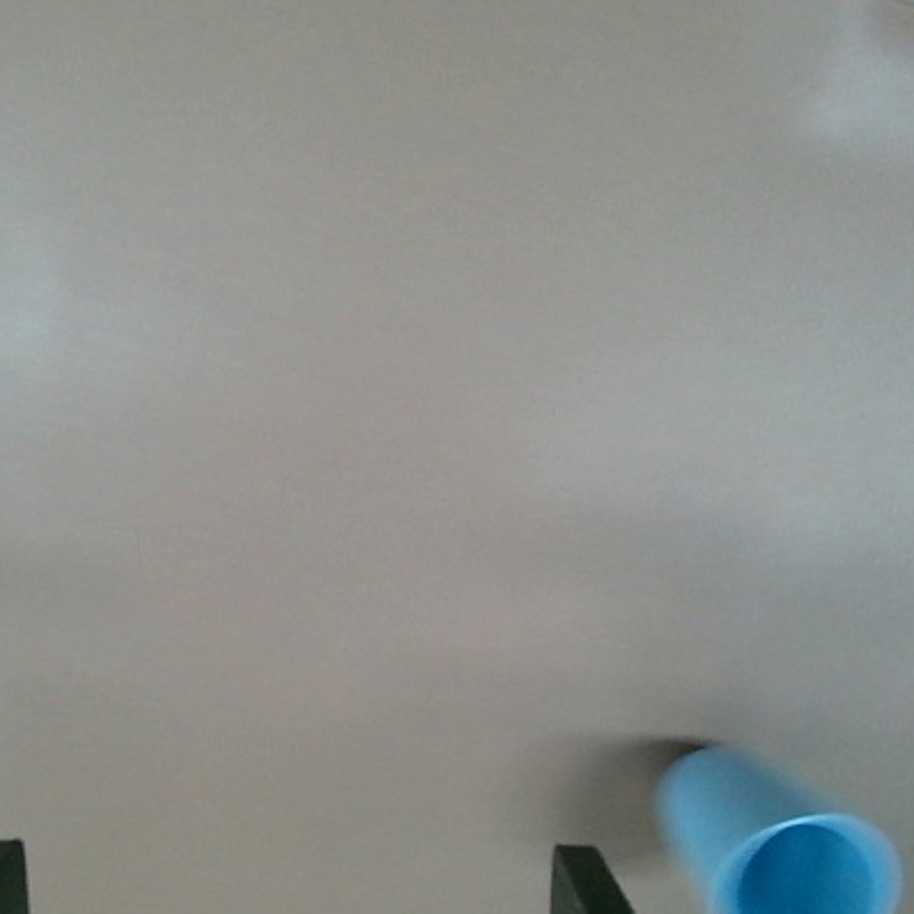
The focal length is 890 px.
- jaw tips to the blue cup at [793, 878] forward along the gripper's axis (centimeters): 24.6
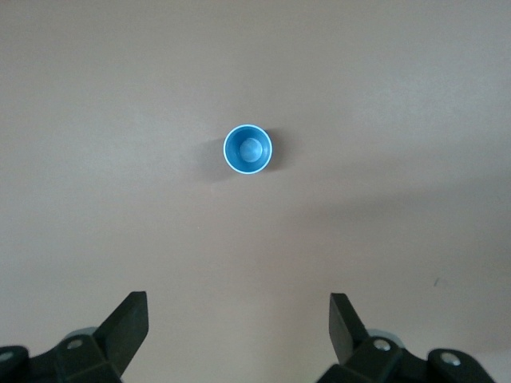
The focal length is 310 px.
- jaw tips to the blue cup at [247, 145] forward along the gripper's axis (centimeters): 41.7
